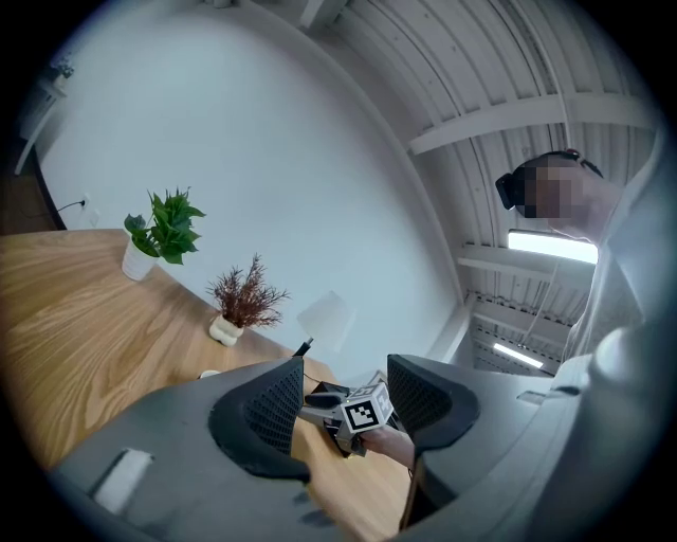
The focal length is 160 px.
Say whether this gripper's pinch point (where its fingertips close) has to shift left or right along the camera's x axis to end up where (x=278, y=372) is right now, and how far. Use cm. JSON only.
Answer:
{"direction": "left", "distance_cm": 4.5}

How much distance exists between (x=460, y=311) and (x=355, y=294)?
2.020 meters

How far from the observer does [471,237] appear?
6.010ft

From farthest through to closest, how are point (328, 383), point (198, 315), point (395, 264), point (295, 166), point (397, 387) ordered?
1. point (395, 264)
2. point (295, 166)
3. point (328, 383)
4. point (198, 315)
5. point (397, 387)

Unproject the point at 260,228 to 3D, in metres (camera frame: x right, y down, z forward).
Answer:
(-0.492, -0.268, 0.922)

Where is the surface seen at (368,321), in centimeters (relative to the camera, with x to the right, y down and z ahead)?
(27.0, 46.6, 142.4)

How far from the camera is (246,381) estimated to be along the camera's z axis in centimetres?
6.7

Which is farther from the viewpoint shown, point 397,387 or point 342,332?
point 342,332

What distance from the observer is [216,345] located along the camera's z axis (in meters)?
0.395

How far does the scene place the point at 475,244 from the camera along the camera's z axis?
1823 mm

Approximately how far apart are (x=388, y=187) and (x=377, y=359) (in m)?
1.739

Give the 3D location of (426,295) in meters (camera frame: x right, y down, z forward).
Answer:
(1.069, 0.305, 1.801)

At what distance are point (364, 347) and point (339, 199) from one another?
1348 millimetres

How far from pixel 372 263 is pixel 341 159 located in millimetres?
887

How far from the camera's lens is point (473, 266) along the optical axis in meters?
1.777

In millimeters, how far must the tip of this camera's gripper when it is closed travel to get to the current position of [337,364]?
1484

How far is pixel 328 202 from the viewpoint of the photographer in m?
1.103

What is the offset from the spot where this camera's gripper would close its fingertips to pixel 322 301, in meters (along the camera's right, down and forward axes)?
(-0.074, 0.063, 0.492)

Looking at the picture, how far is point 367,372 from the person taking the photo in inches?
60.91

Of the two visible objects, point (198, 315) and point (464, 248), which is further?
point (464, 248)

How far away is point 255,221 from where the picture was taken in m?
0.903

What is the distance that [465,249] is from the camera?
1875mm

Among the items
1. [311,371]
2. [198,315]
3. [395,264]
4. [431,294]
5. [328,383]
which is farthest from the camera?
[431,294]

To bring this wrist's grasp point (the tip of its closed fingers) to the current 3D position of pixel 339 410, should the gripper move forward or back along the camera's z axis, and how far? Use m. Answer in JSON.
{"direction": "forward", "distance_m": 0.163}

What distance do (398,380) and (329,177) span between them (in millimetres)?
1256

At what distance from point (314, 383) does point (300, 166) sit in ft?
4.188
